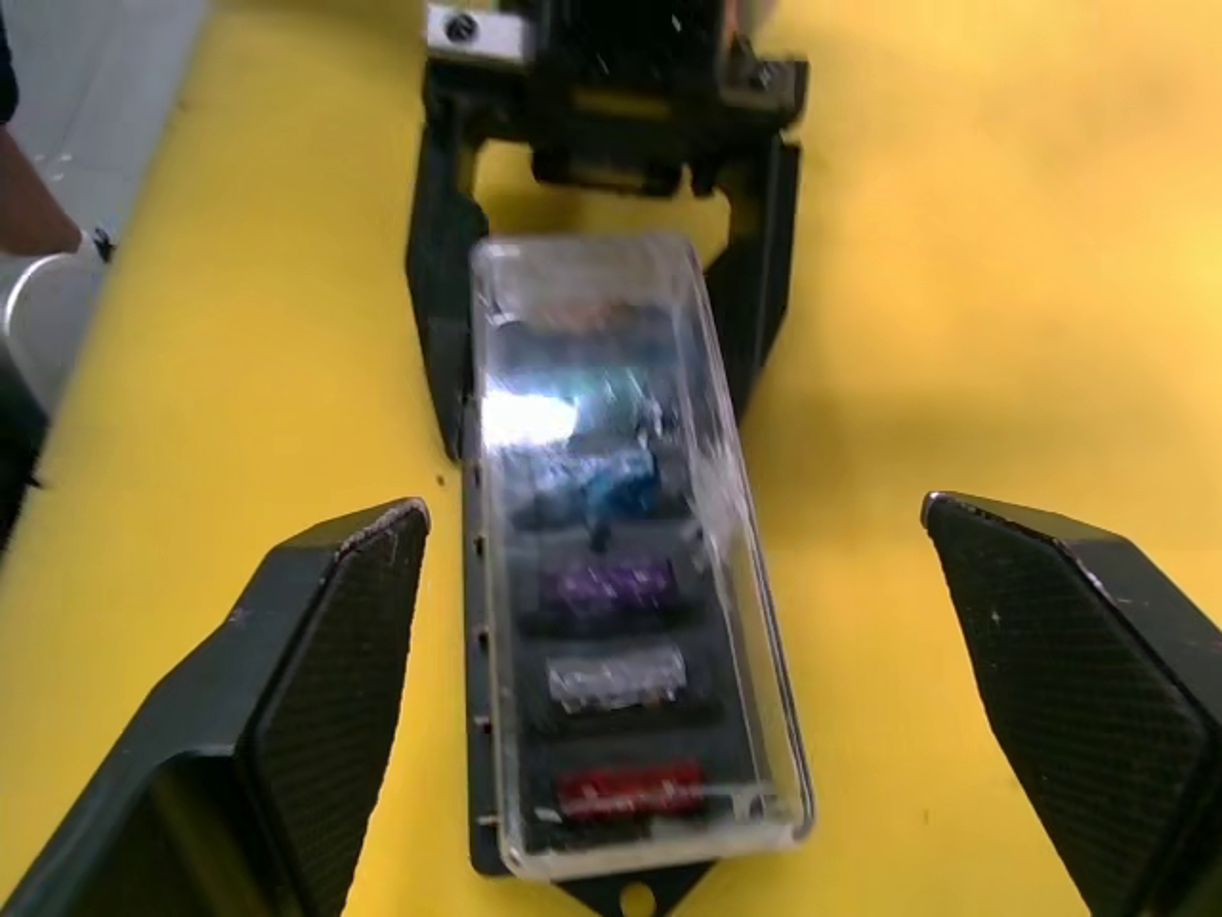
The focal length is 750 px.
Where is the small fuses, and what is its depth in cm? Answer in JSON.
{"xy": [615, 682], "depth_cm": 11.6}
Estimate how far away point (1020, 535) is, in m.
0.08
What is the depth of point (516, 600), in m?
0.12
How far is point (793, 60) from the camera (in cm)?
15.4
